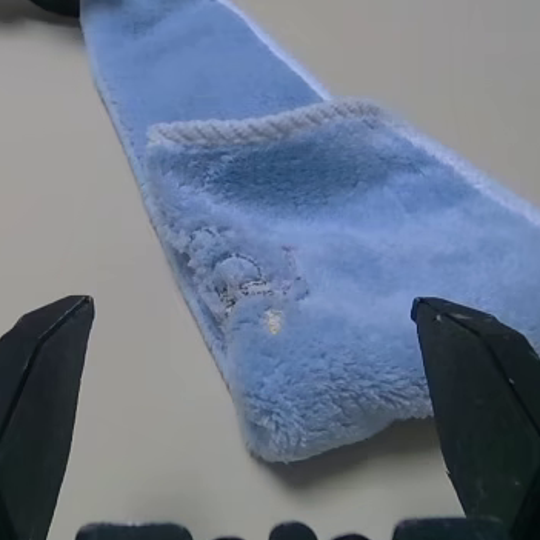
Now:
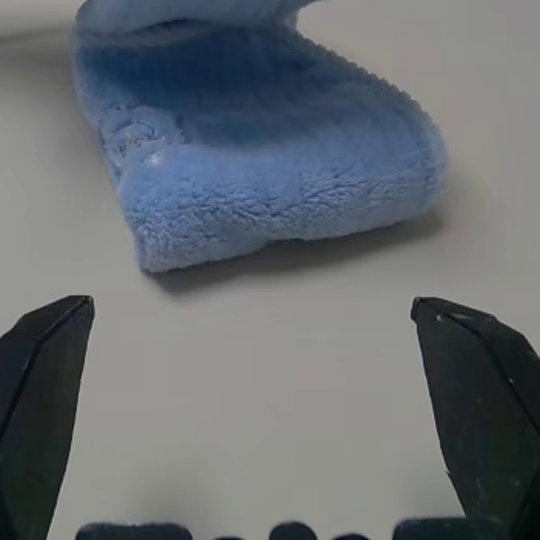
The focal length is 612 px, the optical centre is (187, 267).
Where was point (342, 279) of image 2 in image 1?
hidden
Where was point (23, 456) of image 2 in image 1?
on the gripper
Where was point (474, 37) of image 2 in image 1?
out of view
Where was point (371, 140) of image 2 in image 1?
[533, 293]
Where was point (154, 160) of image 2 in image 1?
[273, 322]
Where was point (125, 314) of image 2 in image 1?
[240, 520]
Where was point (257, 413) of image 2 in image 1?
out of view
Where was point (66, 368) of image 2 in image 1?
on the gripper
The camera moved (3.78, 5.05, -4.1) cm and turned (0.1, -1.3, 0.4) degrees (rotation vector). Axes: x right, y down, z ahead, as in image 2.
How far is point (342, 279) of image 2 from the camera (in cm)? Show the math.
Same point in image 1: hidden, so can't triangulate
Depth ≈ 21.2 cm
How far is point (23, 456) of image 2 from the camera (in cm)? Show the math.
Same point in image 1: it moves with the camera, so can't triangulate
Depth ≈ 8.6 cm
